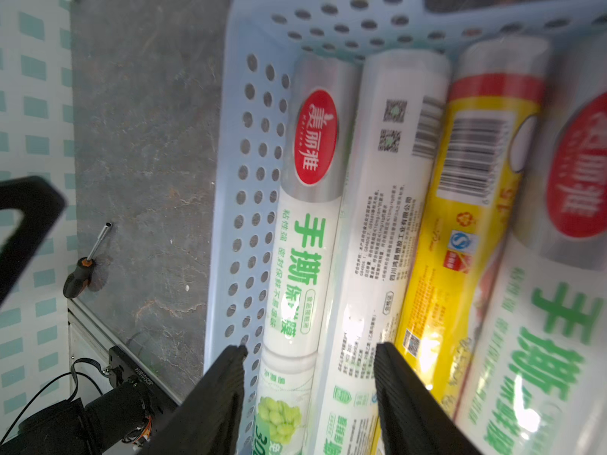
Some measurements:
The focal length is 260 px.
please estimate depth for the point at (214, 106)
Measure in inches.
That's 10.5 in.
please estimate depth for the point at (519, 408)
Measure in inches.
That's 4.6 in.
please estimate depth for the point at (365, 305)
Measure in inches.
That's 6.1 in.
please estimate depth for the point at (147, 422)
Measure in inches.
That's 14.9 in.
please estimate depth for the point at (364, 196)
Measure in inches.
That's 5.7 in.
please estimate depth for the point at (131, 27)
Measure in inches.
That's 13.0 in.
